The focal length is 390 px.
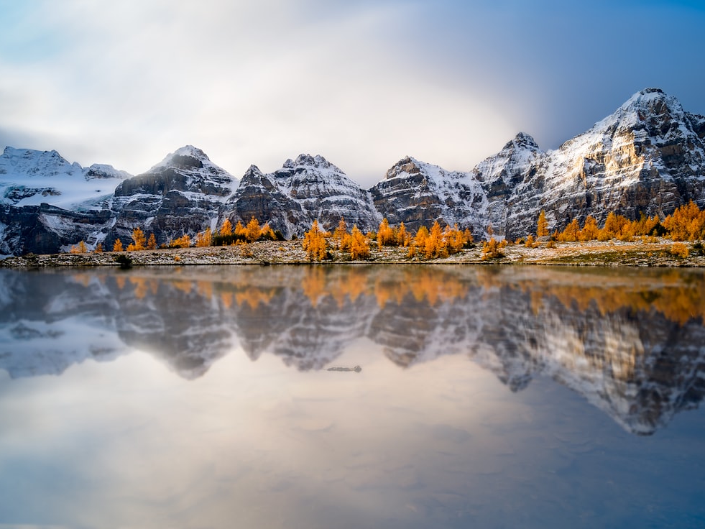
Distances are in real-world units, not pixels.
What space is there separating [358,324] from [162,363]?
31.4 feet

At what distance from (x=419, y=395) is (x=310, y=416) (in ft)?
10.5

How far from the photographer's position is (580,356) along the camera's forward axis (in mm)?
13978

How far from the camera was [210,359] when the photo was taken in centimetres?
1453

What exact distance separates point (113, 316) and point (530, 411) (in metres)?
23.4

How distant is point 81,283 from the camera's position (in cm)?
4613

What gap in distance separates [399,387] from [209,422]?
5315 mm

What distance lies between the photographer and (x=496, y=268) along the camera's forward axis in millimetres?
73892

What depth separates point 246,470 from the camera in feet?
24.0

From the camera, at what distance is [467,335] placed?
17.7 meters

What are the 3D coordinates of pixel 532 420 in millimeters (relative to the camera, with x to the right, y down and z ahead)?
(4263, 3673, 9045)

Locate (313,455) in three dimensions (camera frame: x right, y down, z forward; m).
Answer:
(-0.77, 3.83, 7.79)

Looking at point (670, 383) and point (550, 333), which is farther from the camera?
point (550, 333)

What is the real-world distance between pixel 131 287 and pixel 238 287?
11425 mm

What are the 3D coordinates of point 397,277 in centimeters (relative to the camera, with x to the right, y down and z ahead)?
(604, 181, 5194)

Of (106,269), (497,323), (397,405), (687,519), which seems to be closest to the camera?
(687,519)

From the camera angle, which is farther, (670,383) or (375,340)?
(375,340)

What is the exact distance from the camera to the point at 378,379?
12248mm

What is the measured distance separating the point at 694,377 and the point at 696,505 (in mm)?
7358

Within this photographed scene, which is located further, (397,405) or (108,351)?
(108,351)

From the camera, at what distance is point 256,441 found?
8.37m

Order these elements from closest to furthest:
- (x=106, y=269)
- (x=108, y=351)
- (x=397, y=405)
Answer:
(x=397, y=405)
(x=108, y=351)
(x=106, y=269)

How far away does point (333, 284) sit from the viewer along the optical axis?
1673 inches
